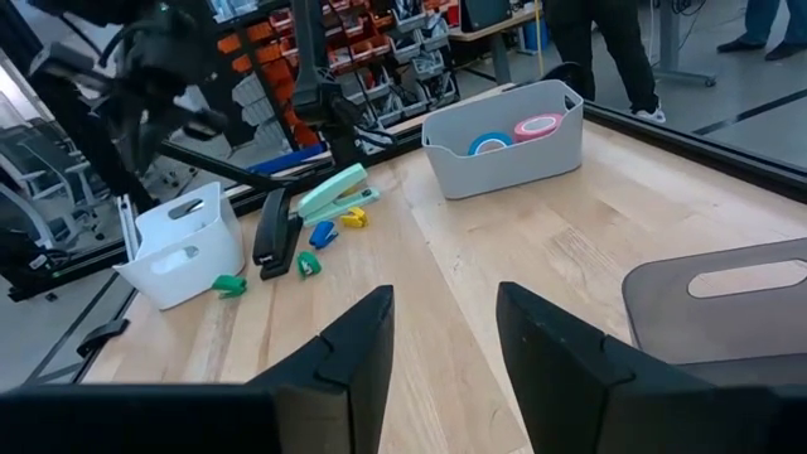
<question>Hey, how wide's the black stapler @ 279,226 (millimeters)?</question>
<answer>54</answer>
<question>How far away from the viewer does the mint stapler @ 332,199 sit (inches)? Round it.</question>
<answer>23</answer>
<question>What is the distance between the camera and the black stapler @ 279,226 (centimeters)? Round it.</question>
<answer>54</answer>
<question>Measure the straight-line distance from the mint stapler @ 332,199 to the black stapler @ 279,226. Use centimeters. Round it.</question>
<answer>9</answer>
